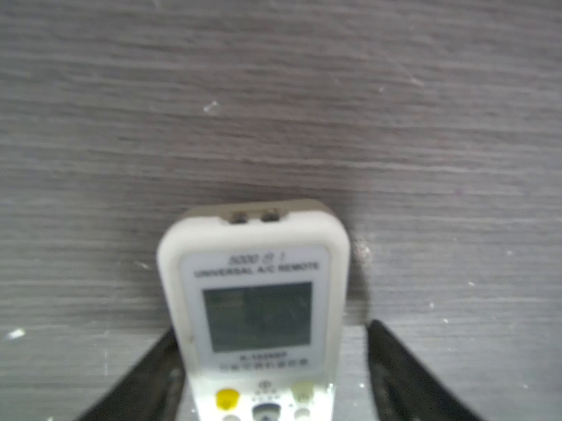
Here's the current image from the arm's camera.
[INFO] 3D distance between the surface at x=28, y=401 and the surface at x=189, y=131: 140 millimetres
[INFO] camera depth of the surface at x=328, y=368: 79 millimetres
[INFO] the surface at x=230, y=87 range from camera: 62 millimetres
